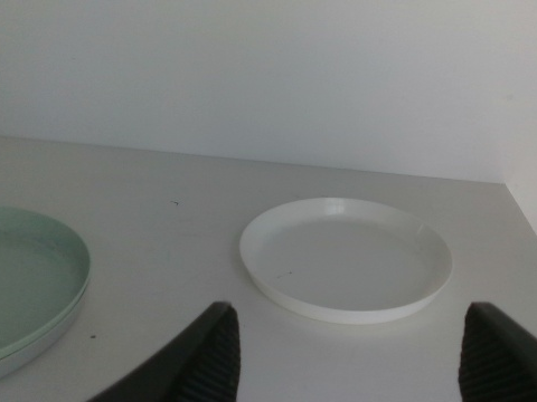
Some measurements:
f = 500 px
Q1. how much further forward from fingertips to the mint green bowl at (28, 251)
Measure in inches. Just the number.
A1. 11.3

